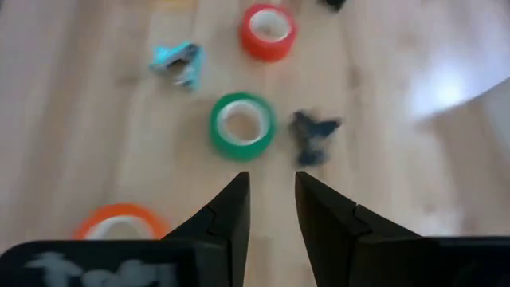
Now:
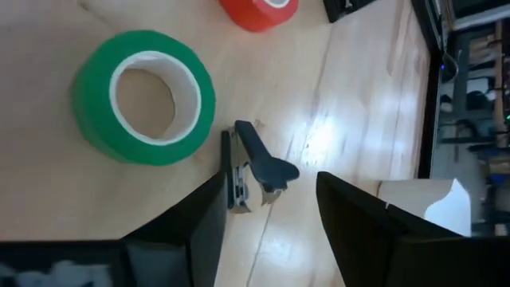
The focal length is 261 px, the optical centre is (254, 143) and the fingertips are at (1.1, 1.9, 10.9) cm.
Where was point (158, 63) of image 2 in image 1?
[234, 108]
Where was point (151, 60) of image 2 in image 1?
[231, 108]
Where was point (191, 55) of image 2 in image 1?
[246, 95]
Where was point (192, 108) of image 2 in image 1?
[258, 120]
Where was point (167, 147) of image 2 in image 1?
[256, 142]
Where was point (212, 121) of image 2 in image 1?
[275, 121]
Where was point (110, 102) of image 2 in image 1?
[220, 136]
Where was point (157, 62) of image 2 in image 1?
[234, 108]
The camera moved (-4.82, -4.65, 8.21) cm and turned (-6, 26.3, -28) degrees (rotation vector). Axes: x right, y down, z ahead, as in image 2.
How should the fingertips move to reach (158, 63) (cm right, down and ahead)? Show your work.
Same point in image 1: (234, 108)
Lens distortion: small
Without the rotation = (234, 108) rotated by (6, -26.3, 28) degrees = (134, 35)
Parallax in y = 35 - 63 = -28 px
Pixels from centre = 35 - 143 = -108 px
Depth = (focal length * move down - pixels from centre * move ahead) / parallax = (261 * (-4.65) - (-108) * 8.21) / (-28) = (-1213.65 - (-886.68)) / (-28) = -326.97 / (-28) = 11.7 cm
Right of the camera = (x - centre x) * depth / focal length = (158 - 254) * 11.7 / 261 = -4.3 cm
Down from the camera = (y - centre y) * depth / focal length = (63 - 143) * 11.7 / 261 = -3.6 cm
Offset = (right, down, depth) - fingertips = (-4.3, -3.6, 11.7) - (1.1, 1.9, 10.9) = (-5.4, -5.5, 0.8) cm
Between the fingers? no
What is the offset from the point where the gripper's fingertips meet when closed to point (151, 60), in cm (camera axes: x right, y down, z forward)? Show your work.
Same point in image 1: (231, 108)
Lens distortion: small, but the shift is too small to rely on once the turn is undone
Depth: about 11.7 cm
Right of the camera = (x - centre x) * depth / focal length = (151 - 254) * 11.7 / 261 = -4.6 cm
Down from the camera = (y - centre y) * depth / focal length = (60 - 143) * 11.7 / 261 = -3.7 cm
Offset = (right, down, depth) - fingertips = (-4.6, -3.7, 11.7) - (1.1, 1.9, 10.9) = (-5.7, -5.6, 0.8) cm
Between the fingers? no
